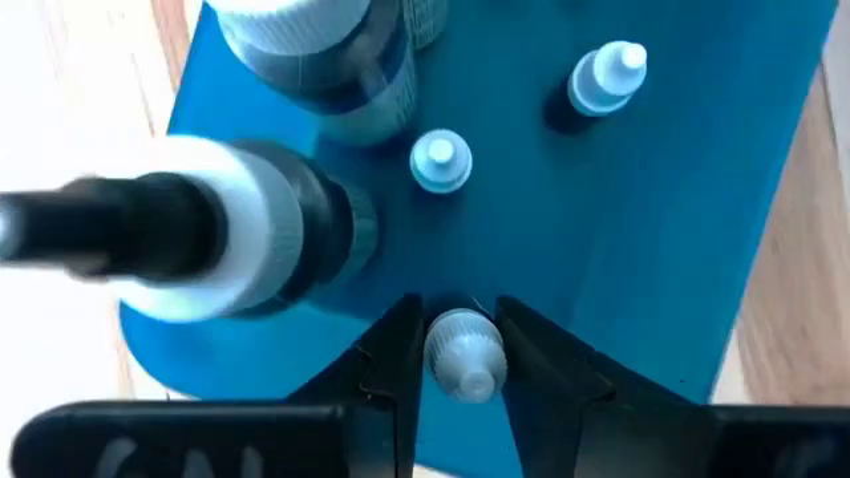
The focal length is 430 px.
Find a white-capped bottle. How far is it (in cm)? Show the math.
Position in the image: (464, 357)
Edges: (445, 312), (488, 399)
Span in pixels = √((488 − 445)² + (399 − 312)²) = 97 px
Real span ≈ 2.1 cm
Depth = focal length × real span / span in pixels = 430 × 2.1 / 97 = 9.3 cm
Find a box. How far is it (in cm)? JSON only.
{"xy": [691, 227], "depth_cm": 15.0}
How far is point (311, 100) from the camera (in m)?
0.095
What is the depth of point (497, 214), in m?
0.151
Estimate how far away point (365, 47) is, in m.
0.084
